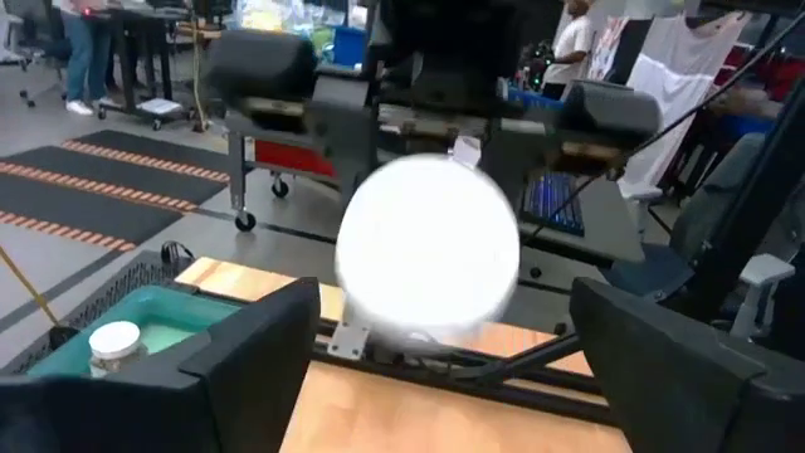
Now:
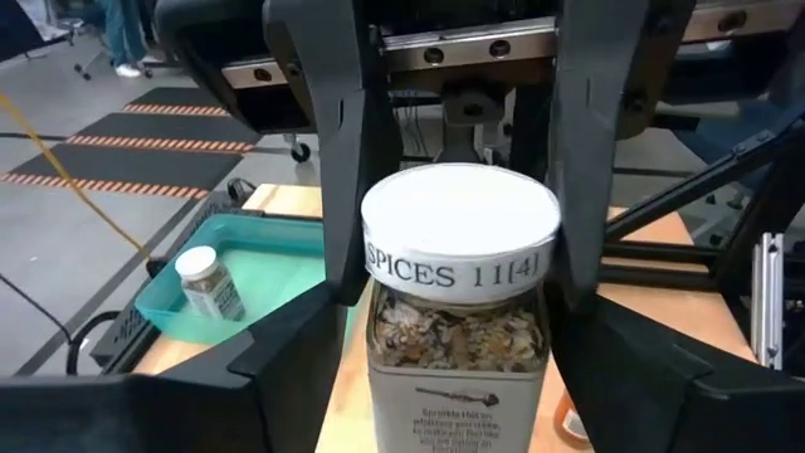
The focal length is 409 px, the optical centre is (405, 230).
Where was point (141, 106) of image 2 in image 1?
[84, 144]
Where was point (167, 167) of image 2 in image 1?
[96, 212]
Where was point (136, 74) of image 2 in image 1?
[88, 113]
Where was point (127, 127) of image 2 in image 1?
[62, 163]
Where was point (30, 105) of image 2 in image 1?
out of view
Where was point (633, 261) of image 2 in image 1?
[551, 388]
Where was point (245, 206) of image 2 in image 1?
[179, 279]
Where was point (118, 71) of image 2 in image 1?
[69, 105]
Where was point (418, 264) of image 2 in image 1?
moved
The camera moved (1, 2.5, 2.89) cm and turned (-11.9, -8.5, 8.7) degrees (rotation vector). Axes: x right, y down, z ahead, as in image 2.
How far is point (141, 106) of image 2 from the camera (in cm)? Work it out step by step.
In image 1: (84, 144)
Lens distortion: small
With the camera's turn undone = (84, 144) rotated by (11.9, 8.5, -8.7) degrees = (144, 108)
Parallax in x = 144 - 141 = 3 px, too small to triangulate
Depth by eye ~ 335.9 cm
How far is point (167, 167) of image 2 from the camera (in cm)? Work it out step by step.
In image 1: (96, 212)
Lens distortion: small
With the camera's turn undone = (96, 212) rotated by (11.9, 8.5, -8.7) degrees = (172, 171)
Parallax in x = 172 - 167 = 5 px, too small to triangulate
Depth by eye ~ 256.5 cm
